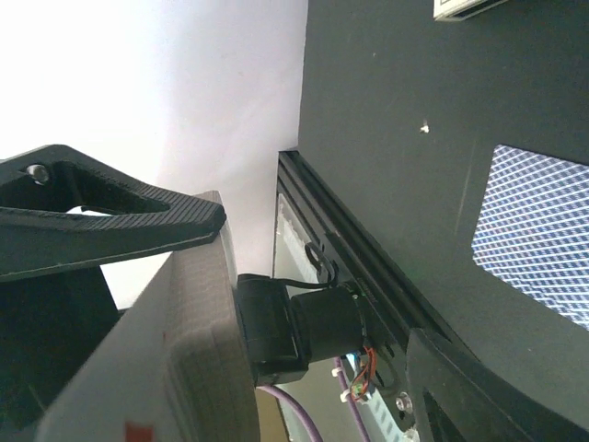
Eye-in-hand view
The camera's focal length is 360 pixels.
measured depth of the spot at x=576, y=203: 6.0 inches
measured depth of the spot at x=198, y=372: 2.6 inches
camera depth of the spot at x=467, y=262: 8.6 inches
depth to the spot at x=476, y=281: 8.4 inches
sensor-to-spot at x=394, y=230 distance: 11.4 inches
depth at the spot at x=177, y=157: 21.2 inches
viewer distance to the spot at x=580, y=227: 6.0 inches
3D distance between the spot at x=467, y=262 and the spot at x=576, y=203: 2.9 inches
